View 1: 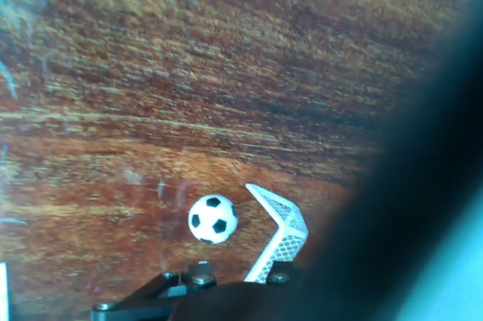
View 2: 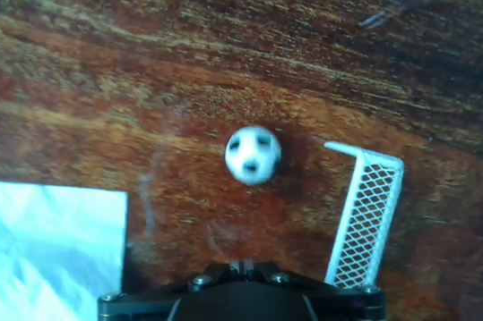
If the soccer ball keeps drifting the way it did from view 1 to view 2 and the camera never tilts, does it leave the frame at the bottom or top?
top

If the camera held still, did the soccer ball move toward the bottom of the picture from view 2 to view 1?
yes

